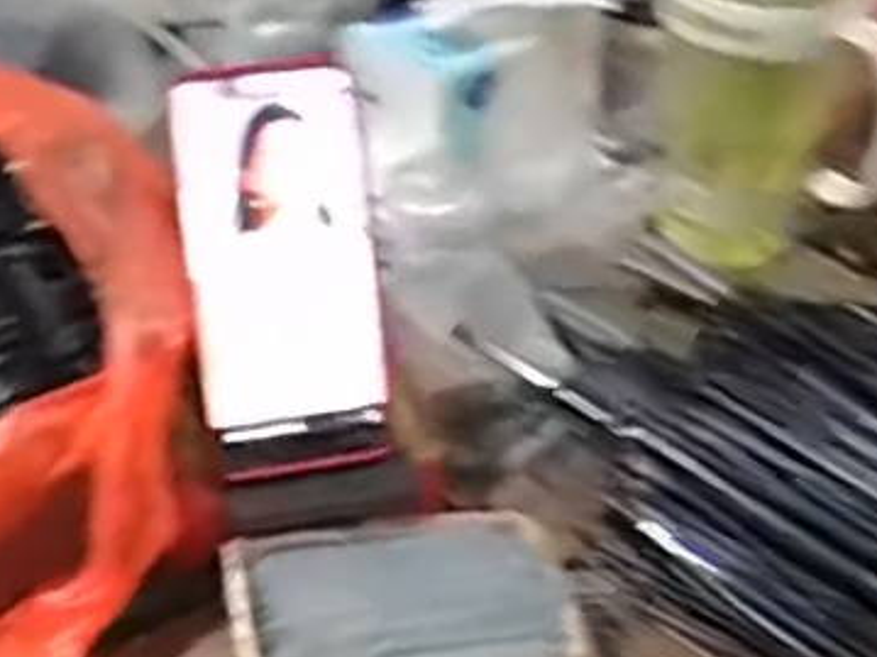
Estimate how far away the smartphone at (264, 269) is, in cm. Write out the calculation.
Edges: (259, 66), (307, 472)
True size across the line of sight ≈ 16.4 cm
Size in pixels = √((307 − 259)² + (472 − 66)²) = 409 px
Focal length ≈ 1410 px
Depth = focal length × true size ÷ size in pixels = 1410 × 16.4 ÷ 409 = 56.5 cm
